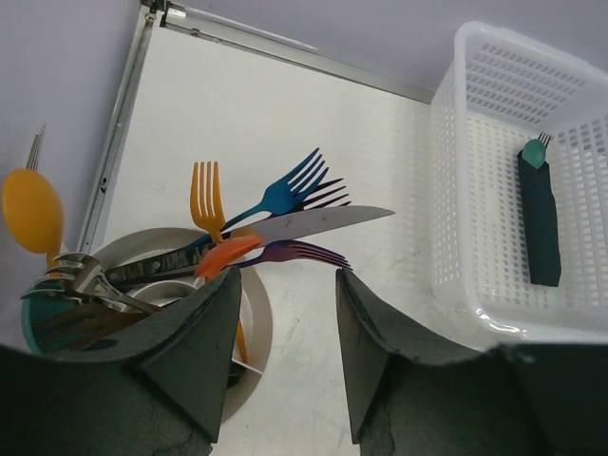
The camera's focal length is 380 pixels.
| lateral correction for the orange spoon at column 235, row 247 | left |
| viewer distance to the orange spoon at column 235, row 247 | 19.0 cm |
